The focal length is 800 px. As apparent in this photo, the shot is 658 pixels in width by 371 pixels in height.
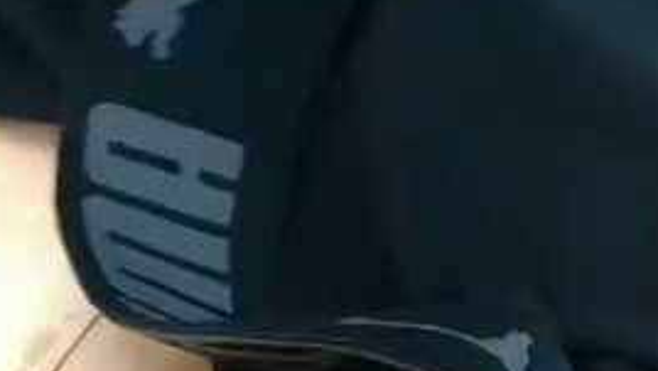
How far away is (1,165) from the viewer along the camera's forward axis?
16.1cm

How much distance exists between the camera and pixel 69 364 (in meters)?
0.149

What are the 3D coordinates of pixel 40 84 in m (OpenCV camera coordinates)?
(-0.054, -0.019, 0.163)

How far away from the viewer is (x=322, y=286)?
141 mm

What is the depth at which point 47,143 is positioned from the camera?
16.4cm

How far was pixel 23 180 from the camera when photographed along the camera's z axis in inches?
6.33

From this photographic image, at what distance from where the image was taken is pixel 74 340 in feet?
0.495

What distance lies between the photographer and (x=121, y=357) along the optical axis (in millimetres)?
151

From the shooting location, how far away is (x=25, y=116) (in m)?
0.162

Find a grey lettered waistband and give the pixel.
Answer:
(185, 133)
